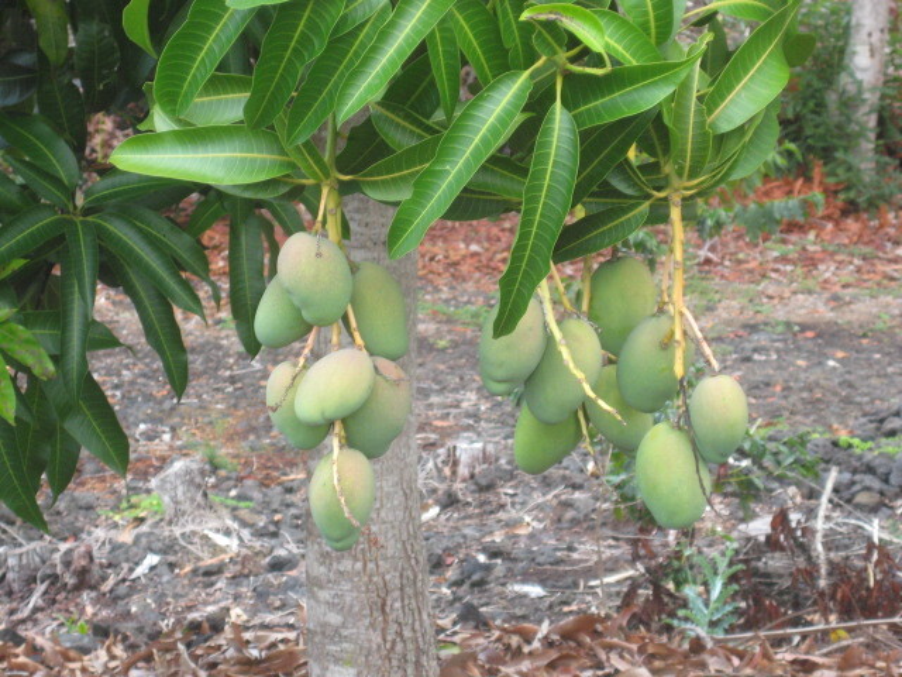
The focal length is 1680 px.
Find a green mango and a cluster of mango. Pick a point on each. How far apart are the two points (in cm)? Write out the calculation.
Green mango: pixel (671, 477), depth: about 169.2 cm
Cluster of mango: pixel (336, 377), depth: about 163.1 cm
Gap in the image plane: about 34.9 cm
Depth gap = 169.2 - 163.1 = 6.1 cm
Distance = sqrt(gap in the image plane^2 + depth gap^2) = sqrt(34.9^2 + 6.1^2) = 35.4 cm
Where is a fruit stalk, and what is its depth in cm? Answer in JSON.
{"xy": [678, 285], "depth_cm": 163.5}
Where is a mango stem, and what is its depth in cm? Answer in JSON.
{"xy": [568, 354], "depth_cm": 165.1}
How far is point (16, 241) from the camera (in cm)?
237.1
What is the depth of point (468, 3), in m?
1.604
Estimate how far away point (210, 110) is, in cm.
168.6
